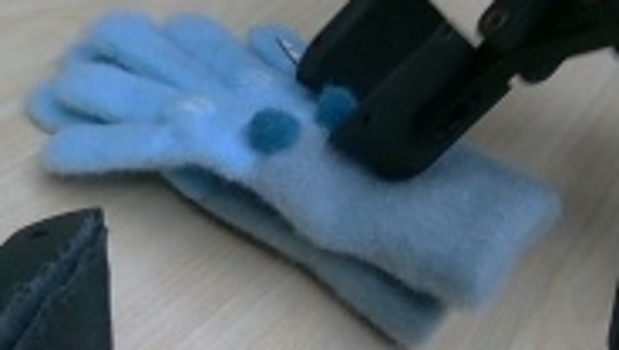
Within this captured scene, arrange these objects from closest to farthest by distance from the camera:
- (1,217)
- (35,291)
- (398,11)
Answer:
(35,291) < (1,217) < (398,11)

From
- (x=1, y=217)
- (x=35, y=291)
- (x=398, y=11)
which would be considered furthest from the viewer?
(x=398, y=11)

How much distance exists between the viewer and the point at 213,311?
0.171 metres

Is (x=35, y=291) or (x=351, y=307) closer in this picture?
(x=35, y=291)

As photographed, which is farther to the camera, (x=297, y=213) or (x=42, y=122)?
(x=42, y=122)

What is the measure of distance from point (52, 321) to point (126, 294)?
0.091 m

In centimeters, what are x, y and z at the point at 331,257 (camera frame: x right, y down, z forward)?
(0.5, 2.0, 17.7)

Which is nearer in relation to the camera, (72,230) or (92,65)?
(72,230)

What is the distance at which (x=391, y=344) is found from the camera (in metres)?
0.181

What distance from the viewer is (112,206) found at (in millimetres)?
184

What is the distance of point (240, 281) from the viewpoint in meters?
0.180

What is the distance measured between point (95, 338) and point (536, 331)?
143 millimetres

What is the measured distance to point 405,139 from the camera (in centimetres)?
17.2

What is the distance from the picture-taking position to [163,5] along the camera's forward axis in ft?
0.841

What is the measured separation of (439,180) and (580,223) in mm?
88

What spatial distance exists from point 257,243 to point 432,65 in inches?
2.53

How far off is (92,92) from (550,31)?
11.5 centimetres

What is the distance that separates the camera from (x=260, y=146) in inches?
6.87

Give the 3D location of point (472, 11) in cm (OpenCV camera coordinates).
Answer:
(7.4, -7.4, 33.7)

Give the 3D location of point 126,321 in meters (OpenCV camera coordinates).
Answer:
(-0.041, 0.033, 0.162)

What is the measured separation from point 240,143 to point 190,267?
0.108 ft

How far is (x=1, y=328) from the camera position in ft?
0.224

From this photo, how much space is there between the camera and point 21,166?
0.603ft
